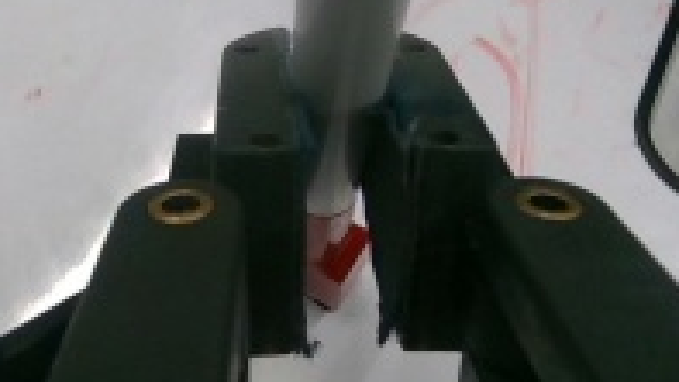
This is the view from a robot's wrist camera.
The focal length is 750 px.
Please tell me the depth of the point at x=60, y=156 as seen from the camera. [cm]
15.2 centimetres
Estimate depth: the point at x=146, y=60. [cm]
16.9 centimetres
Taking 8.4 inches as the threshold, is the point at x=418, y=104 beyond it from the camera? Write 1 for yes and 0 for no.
0
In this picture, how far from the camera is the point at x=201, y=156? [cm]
9.3 centimetres
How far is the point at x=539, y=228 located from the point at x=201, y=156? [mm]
41 millimetres
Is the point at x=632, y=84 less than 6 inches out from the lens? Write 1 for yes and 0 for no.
0
